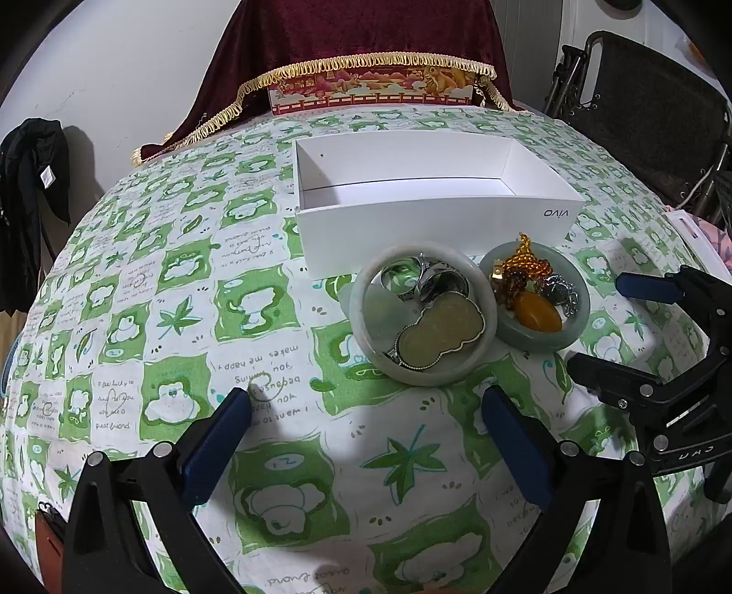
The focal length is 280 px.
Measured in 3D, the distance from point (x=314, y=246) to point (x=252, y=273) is 0.04 m.
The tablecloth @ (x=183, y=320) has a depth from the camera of 0.13 m.
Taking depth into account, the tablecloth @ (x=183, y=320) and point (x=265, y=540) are 0.12 m apart.
